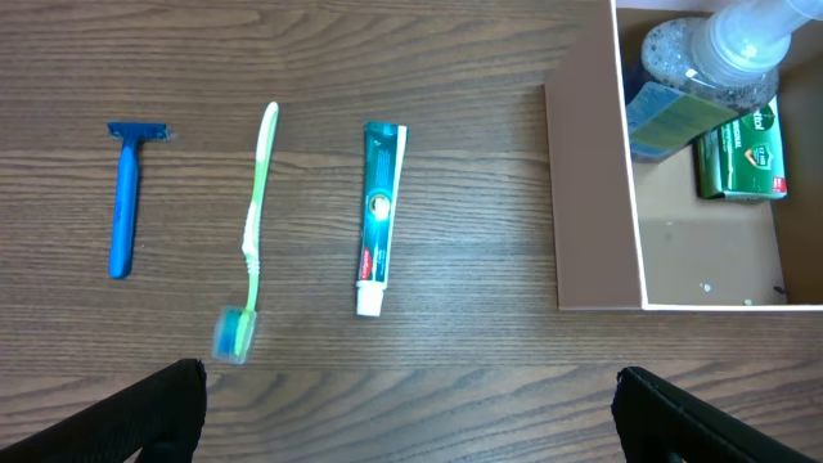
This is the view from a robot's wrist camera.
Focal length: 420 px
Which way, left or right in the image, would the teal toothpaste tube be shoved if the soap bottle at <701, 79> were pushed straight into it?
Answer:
left
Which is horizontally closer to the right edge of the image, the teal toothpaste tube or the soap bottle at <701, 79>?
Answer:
the soap bottle
